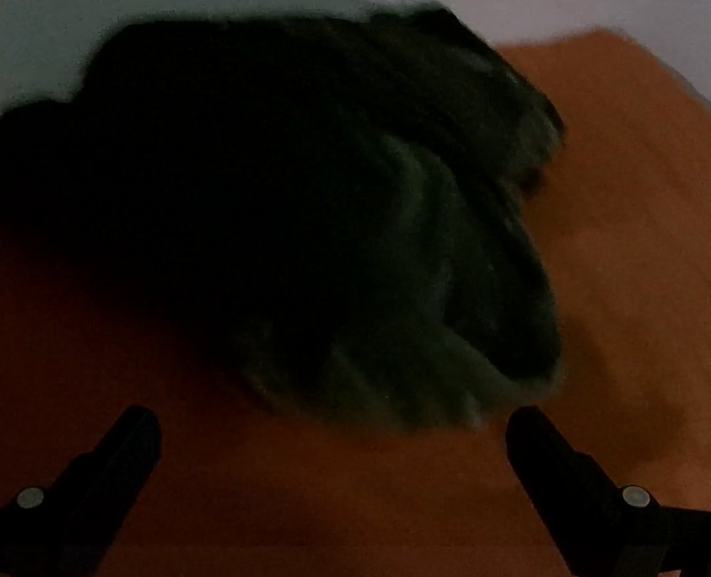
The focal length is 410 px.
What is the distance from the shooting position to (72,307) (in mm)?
274

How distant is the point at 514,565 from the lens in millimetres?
219

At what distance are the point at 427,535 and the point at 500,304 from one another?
158 millimetres

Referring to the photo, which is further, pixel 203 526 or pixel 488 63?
pixel 488 63

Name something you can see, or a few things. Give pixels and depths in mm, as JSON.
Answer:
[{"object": "orange-brown blanket", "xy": [640, 235], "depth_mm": 403}]

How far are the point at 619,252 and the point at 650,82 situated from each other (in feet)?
1.90

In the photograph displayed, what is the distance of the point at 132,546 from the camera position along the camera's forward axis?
194 millimetres

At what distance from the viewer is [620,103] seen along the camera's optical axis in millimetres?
558

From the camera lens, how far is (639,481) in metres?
0.26

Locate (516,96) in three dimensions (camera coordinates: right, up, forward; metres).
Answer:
(0.164, 0.192, 0.362)

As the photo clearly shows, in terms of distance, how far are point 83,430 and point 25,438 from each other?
0.05 meters

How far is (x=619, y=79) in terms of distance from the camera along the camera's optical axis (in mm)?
605

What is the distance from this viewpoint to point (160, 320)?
282mm

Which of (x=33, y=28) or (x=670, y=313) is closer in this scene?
(x=33, y=28)

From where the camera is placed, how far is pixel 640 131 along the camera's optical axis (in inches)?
20.57

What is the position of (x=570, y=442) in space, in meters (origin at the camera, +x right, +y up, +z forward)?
(0.167, -0.119, 0.272)

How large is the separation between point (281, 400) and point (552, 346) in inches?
7.47

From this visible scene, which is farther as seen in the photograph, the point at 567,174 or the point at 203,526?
the point at 567,174
